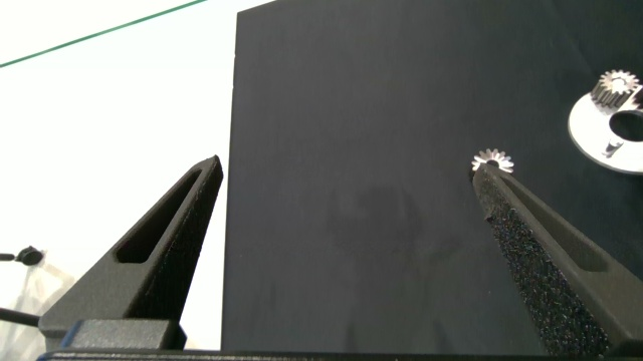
> Of the two, point (294, 338) and point (246, 114), which one is farther back? Reply in plain English.
The more distant is point (246, 114).
> Estimate the camera's range to point (171, 210). Reply in plain English.
Roughly 9.5 centimetres.
> Could you tell me how far apart point (341, 334) and point (236, 168) really are? Reply in plain English.
They're about 31.5 centimetres apart.
> Can you tell me whether point (581, 323) or point (300, 40) is closer to the camera? Reply in plain English.
Going with point (581, 323).
> Estimate the distance between the camera and point (341, 334). Reply in plain English.
Around 40.8 centimetres.
> What's the z-distance of point (236, 168) from the camera? Reply in plain English.
It's roughly 56.3 centimetres from the lens.
